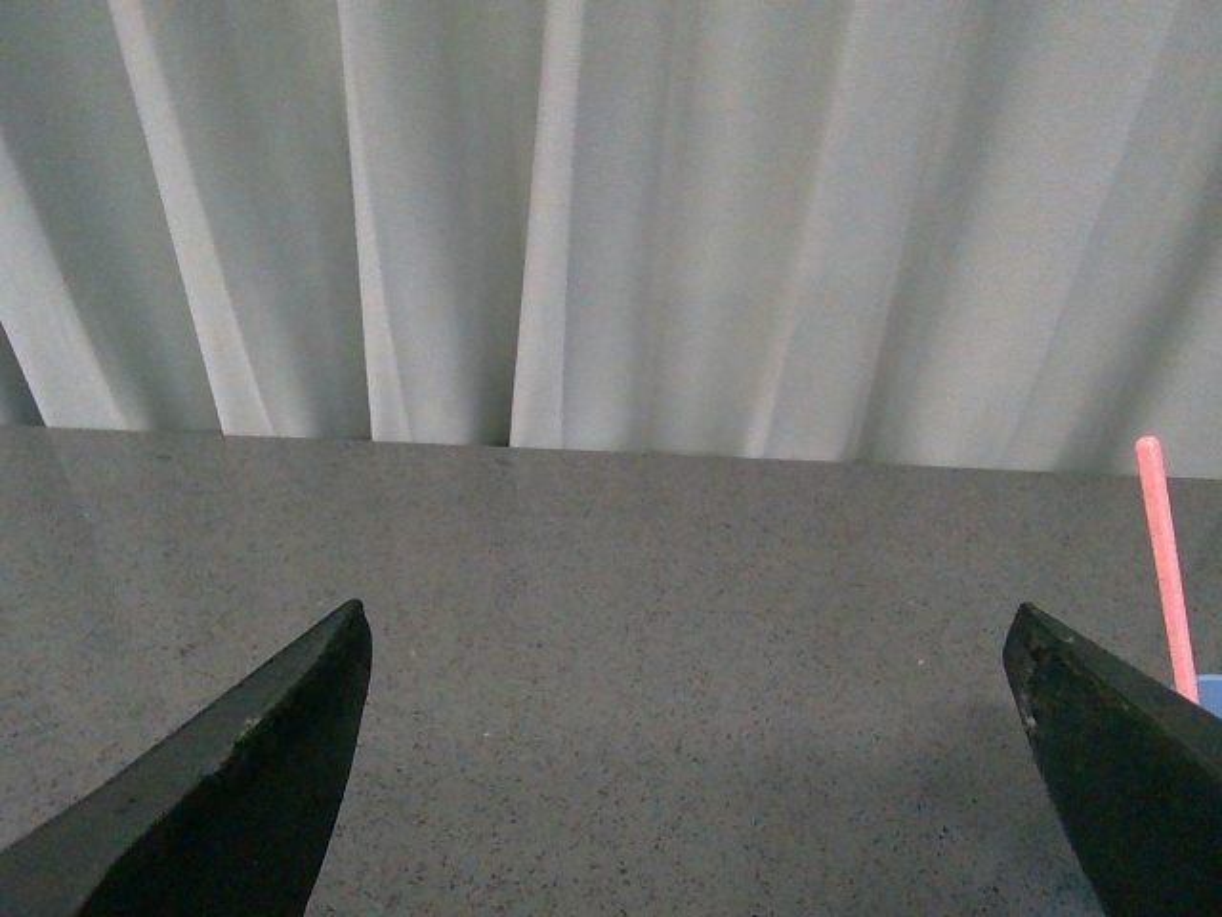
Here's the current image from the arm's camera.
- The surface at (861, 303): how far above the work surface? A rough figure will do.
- 6 inches
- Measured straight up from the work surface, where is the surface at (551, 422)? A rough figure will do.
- 1 inch
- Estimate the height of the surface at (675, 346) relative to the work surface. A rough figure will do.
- 4 inches
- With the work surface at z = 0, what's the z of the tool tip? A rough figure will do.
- 11 inches
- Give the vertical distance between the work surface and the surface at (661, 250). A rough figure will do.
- 7 inches
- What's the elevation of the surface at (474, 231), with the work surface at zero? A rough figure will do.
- 7 inches
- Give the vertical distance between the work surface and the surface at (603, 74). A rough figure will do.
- 12 inches
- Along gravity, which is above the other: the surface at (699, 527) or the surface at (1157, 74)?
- The surface at (1157, 74)
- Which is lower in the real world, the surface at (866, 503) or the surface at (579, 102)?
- The surface at (866, 503)
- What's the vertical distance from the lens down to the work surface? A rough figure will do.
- 13 inches
